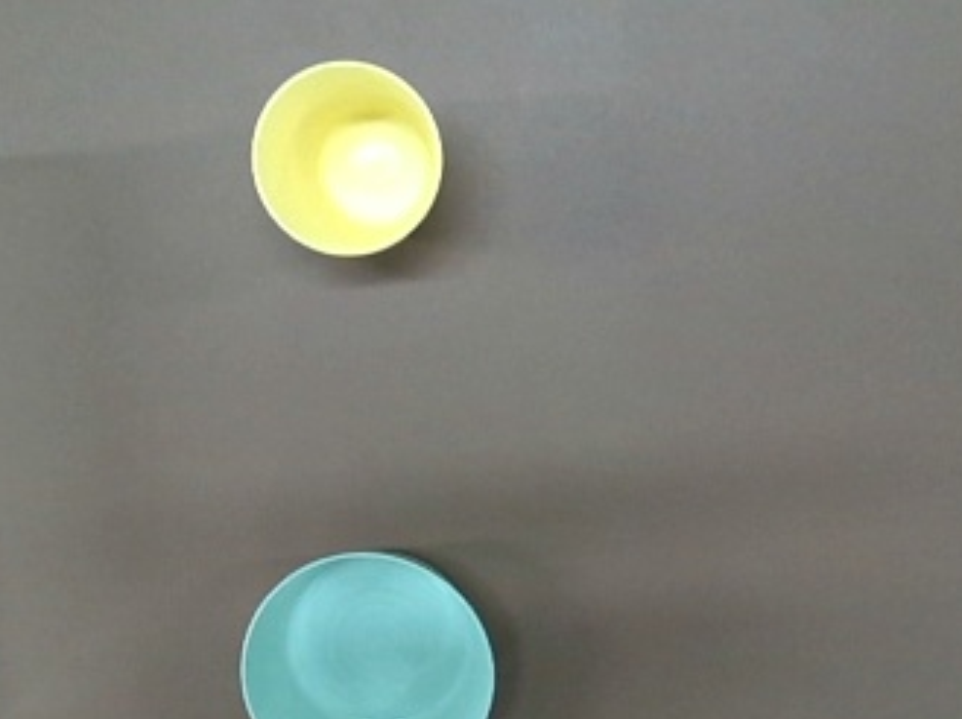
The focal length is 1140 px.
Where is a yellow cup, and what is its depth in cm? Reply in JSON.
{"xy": [349, 147], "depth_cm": 53.4}
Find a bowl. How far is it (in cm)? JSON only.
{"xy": [366, 659], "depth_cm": 58.6}
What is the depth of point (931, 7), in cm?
51.3
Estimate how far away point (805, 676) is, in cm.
58.0
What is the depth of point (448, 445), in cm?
56.2
